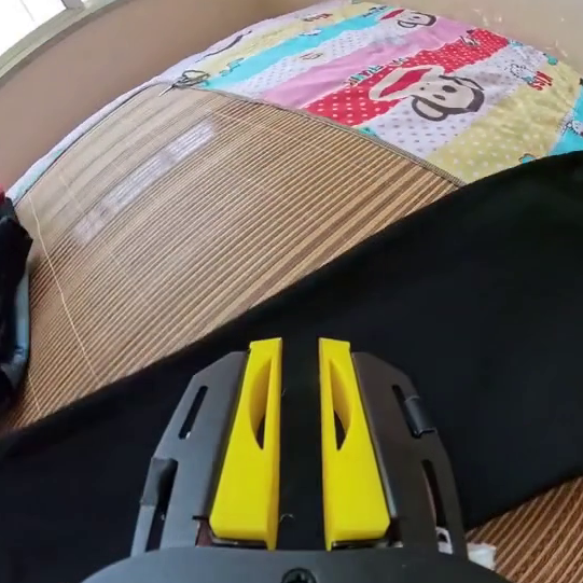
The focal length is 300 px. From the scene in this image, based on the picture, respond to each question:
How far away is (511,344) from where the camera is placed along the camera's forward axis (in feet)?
0.481

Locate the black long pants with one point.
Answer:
(428, 330)

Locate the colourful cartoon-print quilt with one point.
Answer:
(428, 83)

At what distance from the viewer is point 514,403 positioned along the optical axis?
13.0cm

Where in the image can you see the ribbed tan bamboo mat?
[211,190]

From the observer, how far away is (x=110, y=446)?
164 millimetres

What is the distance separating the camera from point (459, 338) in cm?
15.6

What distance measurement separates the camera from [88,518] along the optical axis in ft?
0.461
